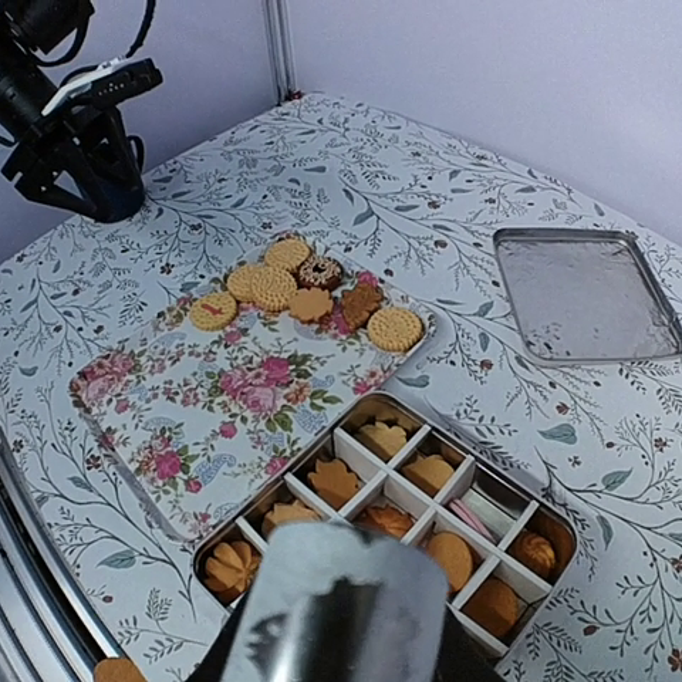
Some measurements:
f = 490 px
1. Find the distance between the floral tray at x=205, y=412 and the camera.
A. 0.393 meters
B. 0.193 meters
A.
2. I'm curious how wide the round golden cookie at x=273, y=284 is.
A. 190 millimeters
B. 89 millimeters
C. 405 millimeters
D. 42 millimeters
D.
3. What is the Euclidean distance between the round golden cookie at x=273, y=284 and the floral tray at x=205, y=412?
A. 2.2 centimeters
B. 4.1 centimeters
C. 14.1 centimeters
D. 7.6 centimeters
C.
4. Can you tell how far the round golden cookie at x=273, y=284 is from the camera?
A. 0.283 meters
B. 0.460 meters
B.
